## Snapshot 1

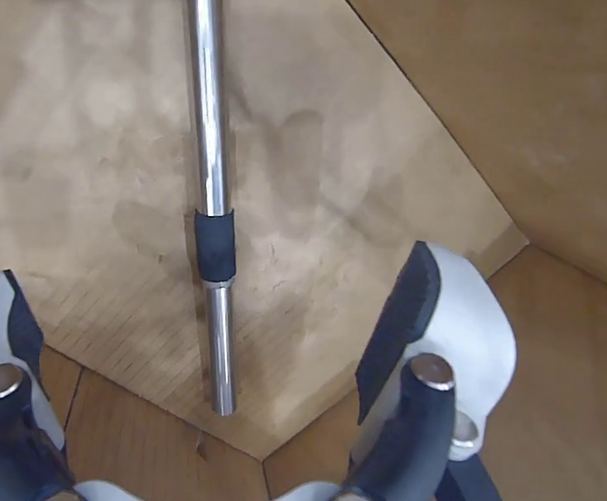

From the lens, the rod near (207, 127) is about 15 cm away.
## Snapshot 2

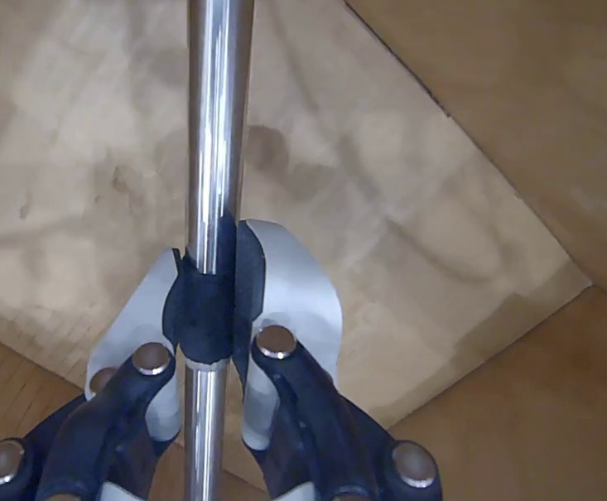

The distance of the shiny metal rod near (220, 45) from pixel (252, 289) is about 6 cm.
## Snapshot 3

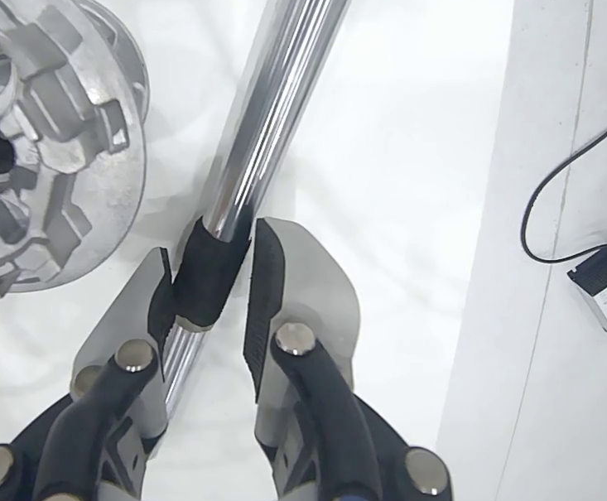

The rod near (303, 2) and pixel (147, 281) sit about 8 cm from each other.
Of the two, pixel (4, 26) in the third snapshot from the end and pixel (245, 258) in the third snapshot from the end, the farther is pixel (245, 258) in the third snapshot from the end.
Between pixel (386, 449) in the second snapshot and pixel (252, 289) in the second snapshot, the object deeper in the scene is pixel (252, 289) in the second snapshot.
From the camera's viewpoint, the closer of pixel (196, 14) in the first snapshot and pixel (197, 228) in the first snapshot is pixel (196, 14) in the first snapshot.
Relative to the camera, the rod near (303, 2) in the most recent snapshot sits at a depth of 9 cm.
